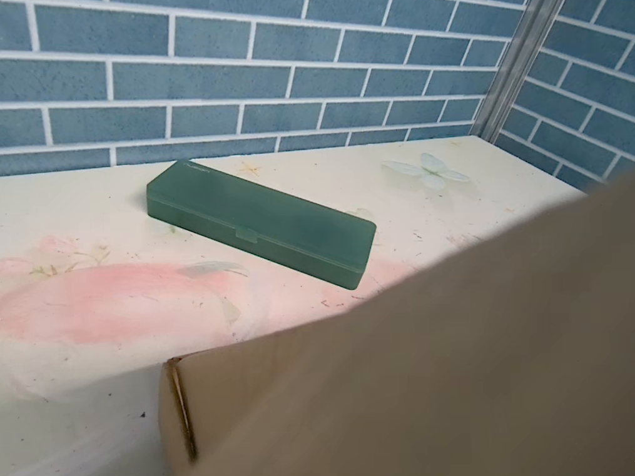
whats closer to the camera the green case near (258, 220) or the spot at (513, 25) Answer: The green case near (258, 220)
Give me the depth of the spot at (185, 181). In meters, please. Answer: 0.375 m
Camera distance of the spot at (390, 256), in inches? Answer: 16.1 in
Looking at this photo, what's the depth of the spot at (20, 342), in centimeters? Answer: 22.8 cm
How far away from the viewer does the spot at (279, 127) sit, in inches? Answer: 22.6 in
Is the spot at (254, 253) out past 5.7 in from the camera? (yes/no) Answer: Yes
